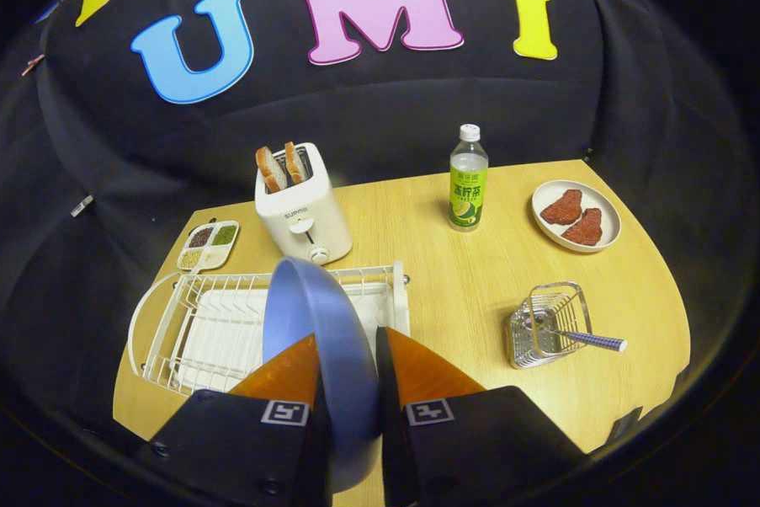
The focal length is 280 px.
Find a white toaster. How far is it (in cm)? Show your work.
Pixel: (298, 210)
Endpoints: (262, 222), (333, 195)
Size in pixels = sqrt((333 - 262)**2 + (222 - 195)**2) = 76 px
True size ~ 11.5 cm
Depth = focal length * true size / size in pixels = 280 * 11.5 / 76 = 42.4 cm
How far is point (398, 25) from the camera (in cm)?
44.0
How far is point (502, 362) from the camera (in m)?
0.29
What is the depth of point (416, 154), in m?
0.69
